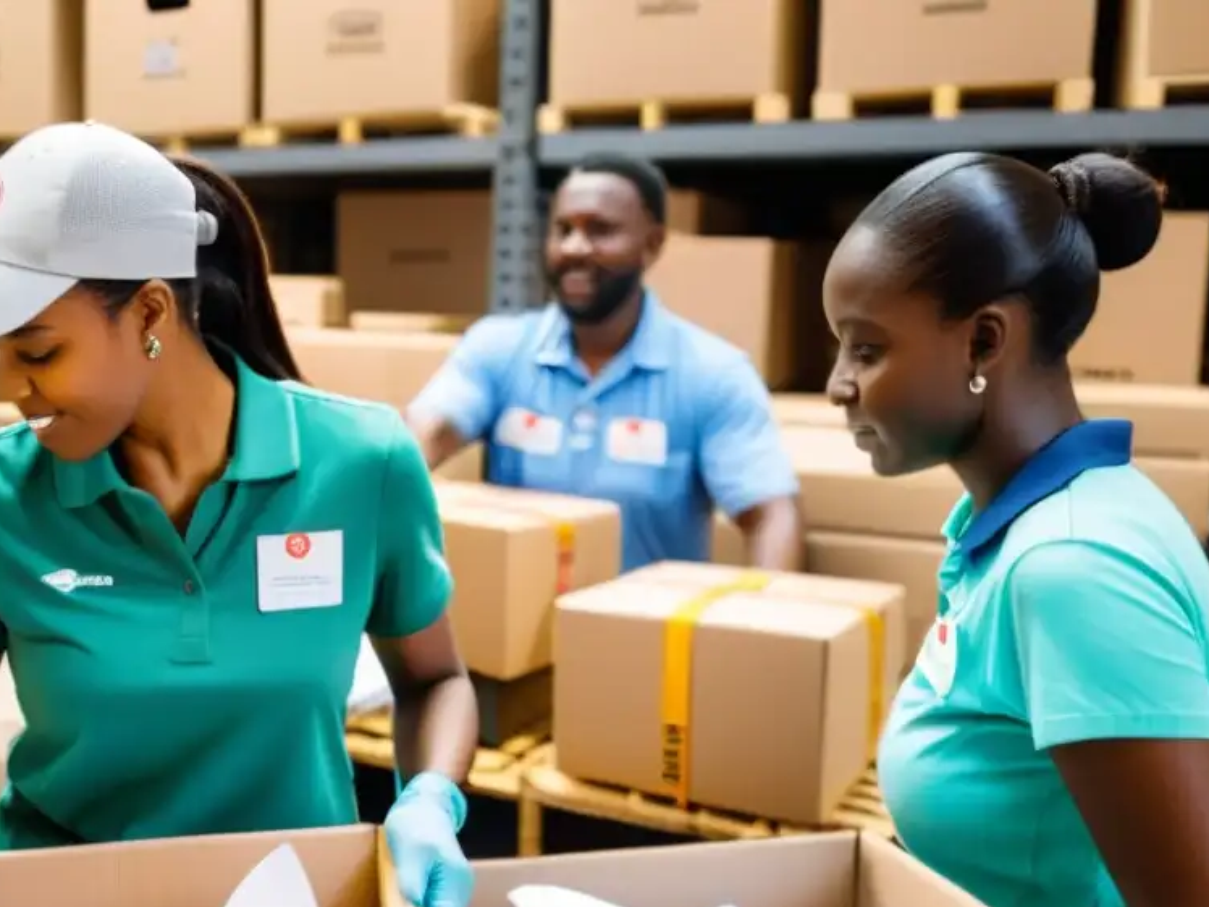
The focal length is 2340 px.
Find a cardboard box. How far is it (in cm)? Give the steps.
Pixel: (728, 684)
Opposite edges: (555, 687), (896, 684)
Size in pixels = sqrt((896 - 555)^2 + (687 - 684)^2) = 341 px
Actual size: about 40.1 cm
Depth = focal length * actual size / size in pixels = 2340 * 40.1 / 341 = 275.2 cm
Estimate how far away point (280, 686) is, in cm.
197.2
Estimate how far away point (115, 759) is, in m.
1.964
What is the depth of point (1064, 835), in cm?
167.8
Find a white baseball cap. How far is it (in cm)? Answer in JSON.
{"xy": [54, 233], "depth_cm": 176.7}
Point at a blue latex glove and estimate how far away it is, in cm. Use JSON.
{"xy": [432, 857], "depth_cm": 173.5}
